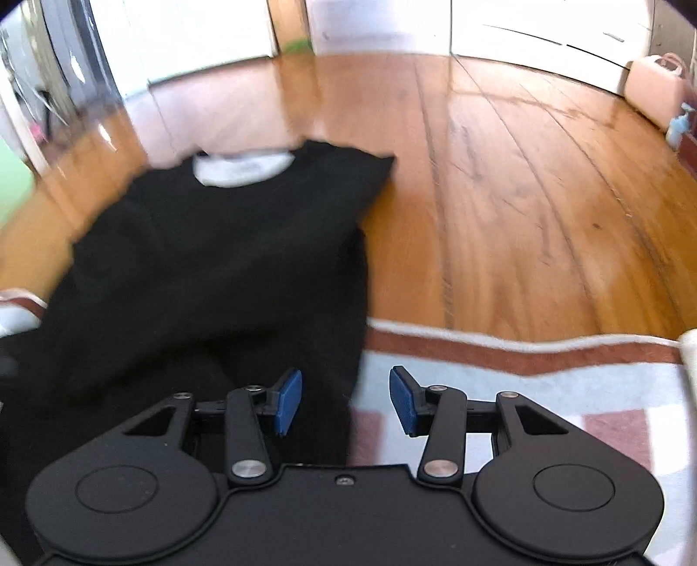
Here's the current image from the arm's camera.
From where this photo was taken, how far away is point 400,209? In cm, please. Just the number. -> 30.9
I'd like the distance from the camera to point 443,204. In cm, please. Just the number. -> 30.9
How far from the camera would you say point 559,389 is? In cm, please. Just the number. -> 18.9
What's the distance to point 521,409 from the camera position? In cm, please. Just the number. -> 8.1
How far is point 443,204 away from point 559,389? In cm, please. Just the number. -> 20.8
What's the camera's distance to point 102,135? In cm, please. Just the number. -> 70.8
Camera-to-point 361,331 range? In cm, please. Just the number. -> 22.7
